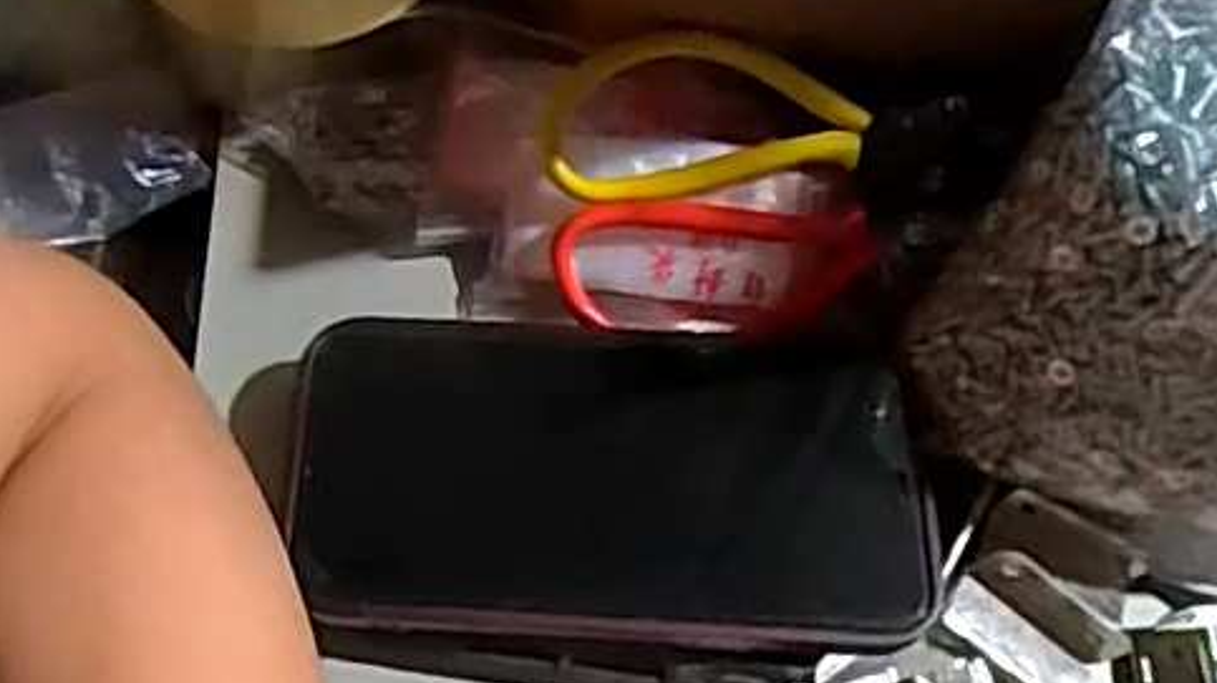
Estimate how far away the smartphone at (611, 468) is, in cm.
36.1
